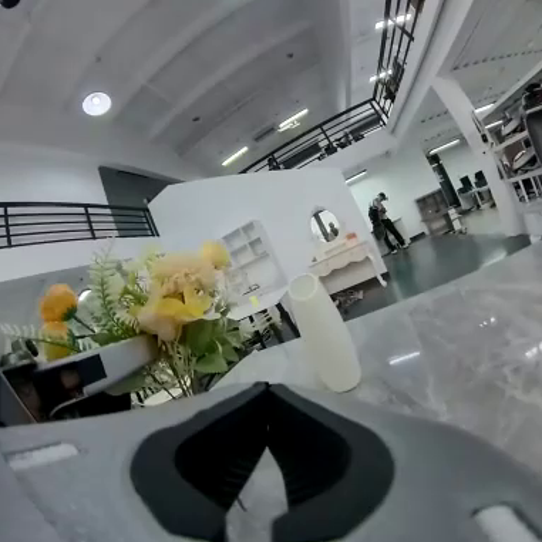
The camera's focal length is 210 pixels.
What depth would a depth sensor at the camera report for the vase? (in cm) Number only.
33.2
To pick up the vase, how wide is it across? (in cm) Number only.
7.3
